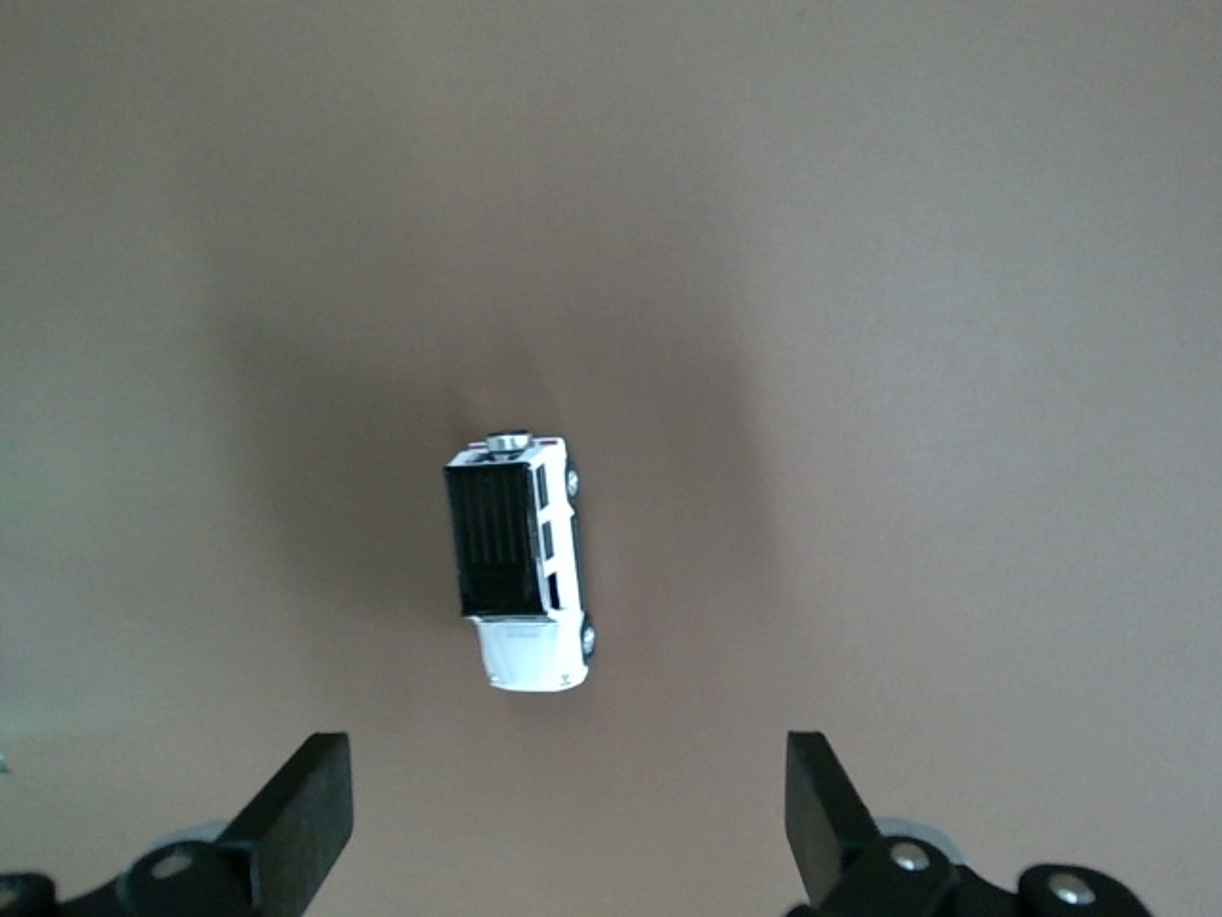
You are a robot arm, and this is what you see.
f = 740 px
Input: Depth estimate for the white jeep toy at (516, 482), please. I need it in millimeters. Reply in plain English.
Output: In this image, the depth of the white jeep toy at (516, 482) is roughly 323 millimeters.
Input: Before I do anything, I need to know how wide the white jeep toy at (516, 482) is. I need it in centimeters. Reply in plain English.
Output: The width across the white jeep toy at (516, 482) works out to 5.7 centimeters.
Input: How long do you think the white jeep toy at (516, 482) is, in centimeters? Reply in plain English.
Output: Measured along its longest side, the white jeep toy at (516, 482) is about 12.7 centimeters.
